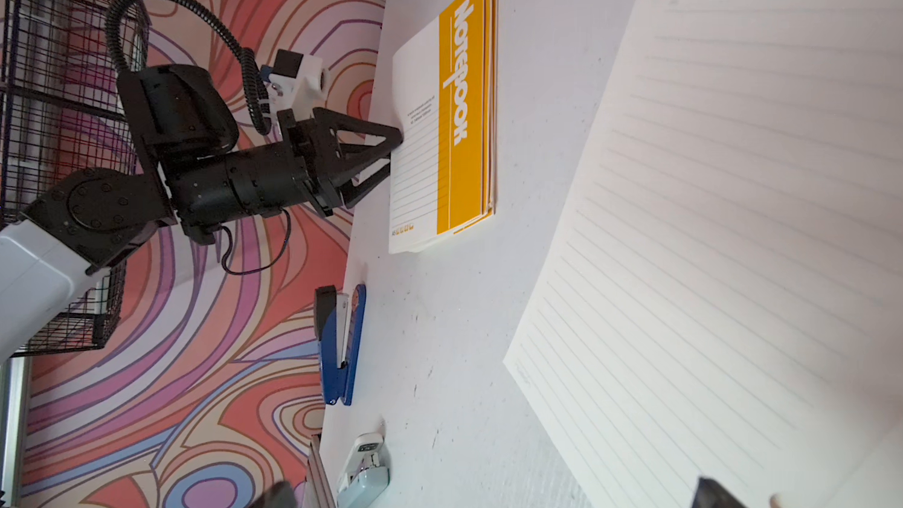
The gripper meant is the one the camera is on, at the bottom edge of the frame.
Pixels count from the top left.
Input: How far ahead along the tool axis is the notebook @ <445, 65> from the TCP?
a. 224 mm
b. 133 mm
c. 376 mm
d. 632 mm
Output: c
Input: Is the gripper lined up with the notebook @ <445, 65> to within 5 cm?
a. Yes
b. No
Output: b
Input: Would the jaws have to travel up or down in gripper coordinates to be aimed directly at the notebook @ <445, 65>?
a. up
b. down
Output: a
